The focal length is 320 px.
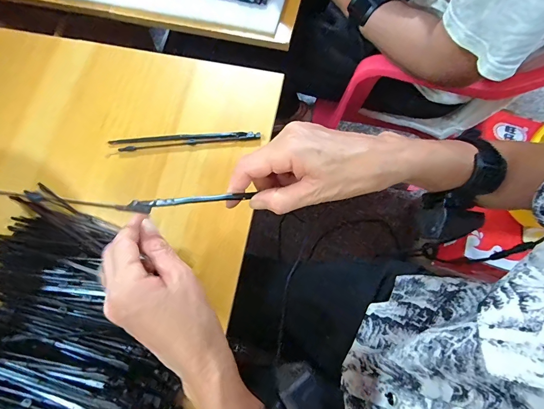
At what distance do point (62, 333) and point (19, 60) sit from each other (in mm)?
362

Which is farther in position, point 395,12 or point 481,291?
point 395,12

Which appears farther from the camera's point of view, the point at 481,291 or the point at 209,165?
the point at 209,165

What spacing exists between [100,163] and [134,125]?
0.07 metres

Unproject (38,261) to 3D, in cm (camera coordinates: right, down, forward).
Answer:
(-24.6, 5.9, 33.8)

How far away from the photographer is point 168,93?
43.6 centimetres

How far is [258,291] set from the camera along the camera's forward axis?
48.2 centimetres

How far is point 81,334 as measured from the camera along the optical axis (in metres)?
0.31

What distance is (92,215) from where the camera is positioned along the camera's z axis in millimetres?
376

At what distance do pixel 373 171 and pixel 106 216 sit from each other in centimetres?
30.5

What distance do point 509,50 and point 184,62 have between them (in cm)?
38.0

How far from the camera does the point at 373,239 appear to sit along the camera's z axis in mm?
499

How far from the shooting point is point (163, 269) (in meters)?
0.25

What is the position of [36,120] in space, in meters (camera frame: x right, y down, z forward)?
(-0.298, -0.106, 0.406)

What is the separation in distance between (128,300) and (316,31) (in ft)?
1.66

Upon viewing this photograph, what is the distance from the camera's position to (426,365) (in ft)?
0.89

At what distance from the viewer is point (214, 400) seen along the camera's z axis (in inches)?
8.94

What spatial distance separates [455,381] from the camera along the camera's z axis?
25.5 centimetres

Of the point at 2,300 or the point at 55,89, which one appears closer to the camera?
the point at 2,300

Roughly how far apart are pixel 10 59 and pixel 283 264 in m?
0.47

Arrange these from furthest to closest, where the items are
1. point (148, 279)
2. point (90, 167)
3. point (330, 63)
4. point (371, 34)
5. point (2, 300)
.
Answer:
point (330, 63) → point (371, 34) → point (90, 167) → point (2, 300) → point (148, 279)

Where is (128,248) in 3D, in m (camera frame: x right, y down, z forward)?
(-0.110, 0.034, 0.248)

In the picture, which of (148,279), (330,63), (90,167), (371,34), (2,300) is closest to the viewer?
(148,279)
